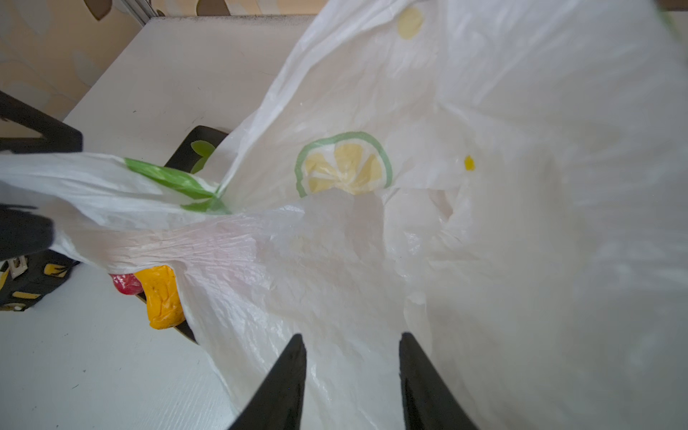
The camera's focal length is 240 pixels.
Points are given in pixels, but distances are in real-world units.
Based on this photo, what's the distance between the spot at pixel (186, 23) and the spot at pixel (104, 84)?
roughly 200 mm

how far away is the spot at pixel (197, 23) from the camera in this shot
roughly 508 mm

Is the spot at pixel (77, 294) less than 600 mm from the camera?
yes

Tell me the distance from the viewpoint to the spot at pixel (186, 23).
roughly 516 mm

Depth estimate for the spot at pixel (104, 84), please.
roughly 475 mm

